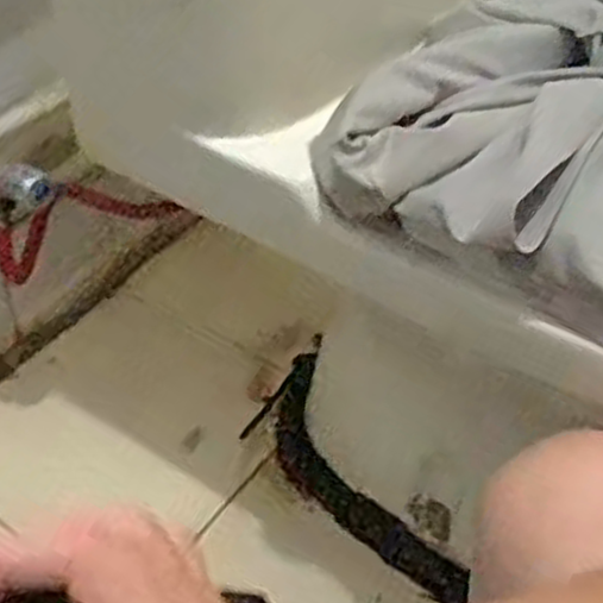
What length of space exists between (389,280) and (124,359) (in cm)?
52.8

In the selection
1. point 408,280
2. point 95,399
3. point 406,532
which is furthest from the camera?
point 95,399

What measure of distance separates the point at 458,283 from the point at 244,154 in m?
0.175

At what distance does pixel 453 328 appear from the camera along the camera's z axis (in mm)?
607

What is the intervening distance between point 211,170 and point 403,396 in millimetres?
314

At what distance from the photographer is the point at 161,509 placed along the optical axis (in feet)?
3.176

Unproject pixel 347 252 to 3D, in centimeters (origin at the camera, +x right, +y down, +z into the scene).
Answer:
(3.1, -3.3, 62.9)

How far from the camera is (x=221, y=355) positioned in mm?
1084

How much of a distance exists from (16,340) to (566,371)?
0.699 metres

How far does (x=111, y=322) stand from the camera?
3.631 ft

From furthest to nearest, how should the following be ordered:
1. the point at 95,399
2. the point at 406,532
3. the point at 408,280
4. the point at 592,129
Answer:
the point at 95,399, the point at 406,532, the point at 408,280, the point at 592,129

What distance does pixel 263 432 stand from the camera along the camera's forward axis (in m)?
1.028

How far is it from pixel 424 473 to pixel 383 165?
0.386m

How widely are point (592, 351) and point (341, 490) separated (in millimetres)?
450

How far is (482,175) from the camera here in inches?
21.49

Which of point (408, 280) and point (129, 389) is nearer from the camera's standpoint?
point (408, 280)

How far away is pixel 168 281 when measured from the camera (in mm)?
1138

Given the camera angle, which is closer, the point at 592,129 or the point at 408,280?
the point at 592,129

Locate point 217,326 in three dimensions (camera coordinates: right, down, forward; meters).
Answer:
(-0.095, 0.028, 1.106)

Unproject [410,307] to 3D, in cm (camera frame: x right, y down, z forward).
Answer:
(7.2, 0.4, 62.3)

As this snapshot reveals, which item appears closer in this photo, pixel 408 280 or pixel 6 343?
pixel 408 280

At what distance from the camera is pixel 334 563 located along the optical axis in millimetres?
907

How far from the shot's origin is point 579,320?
54.7 centimetres
